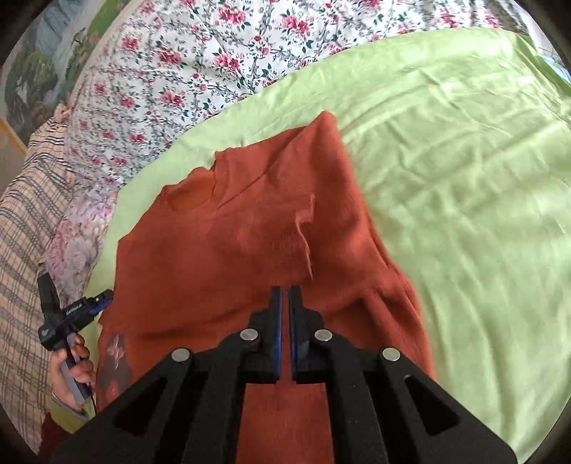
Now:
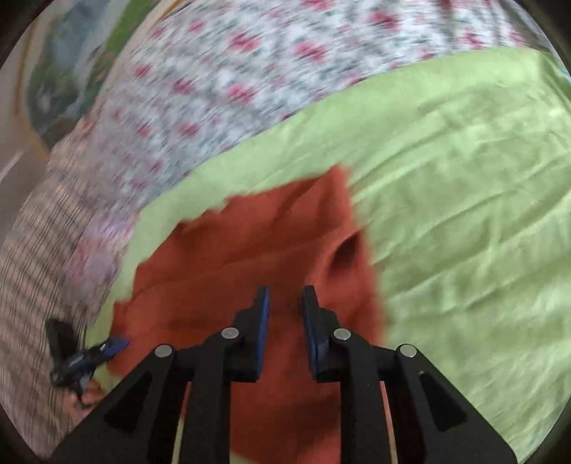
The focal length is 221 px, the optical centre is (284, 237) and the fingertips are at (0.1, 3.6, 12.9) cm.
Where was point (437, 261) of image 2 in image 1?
[431, 176]
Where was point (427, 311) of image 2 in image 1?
[430, 216]
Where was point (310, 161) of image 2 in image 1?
[299, 114]
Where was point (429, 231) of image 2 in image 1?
[419, 157]
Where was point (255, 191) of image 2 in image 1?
[243, 147]
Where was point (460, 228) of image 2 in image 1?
[447, 152]
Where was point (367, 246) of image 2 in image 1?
[362, 173]
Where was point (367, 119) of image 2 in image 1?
[352, 80]
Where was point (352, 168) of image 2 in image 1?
[341, 115]
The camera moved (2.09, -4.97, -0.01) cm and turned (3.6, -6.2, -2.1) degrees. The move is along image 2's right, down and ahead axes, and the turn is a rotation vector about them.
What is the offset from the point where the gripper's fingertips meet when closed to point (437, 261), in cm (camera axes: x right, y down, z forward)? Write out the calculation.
Same point in image 1: (431, 176)
Lens distortion: too large to triangulate
Depth by eye ≈ 12.6 cm
Right of the camera ≈ 10.6 cm
Down from the camera ≈ 1.6 cm
From the fingertips = (right, down, depth) - fingertips = (10.6, 1.6, 12.6) - (0.1, 3.6, 12.9) = (10.5, -2.0, -0.3) cm
Is that point where the fingertips would close? no
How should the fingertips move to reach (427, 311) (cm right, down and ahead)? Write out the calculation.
Same point in image 1: (430, 216)
Lens distortion: too large to triangulate
Depth by eye ≈ 11.4 cm
Right of the camera ≈ 9.1 cm
Down from the camera ≈ 4.7 cm
From the fingertips = (right, down, depth) - fingertips = (9.1, 4.7, 11.4) - (0.1, 3.6, 12.9) = (9.0, 1.1, -1.5) cm
Is that point where the fingertips would close? no
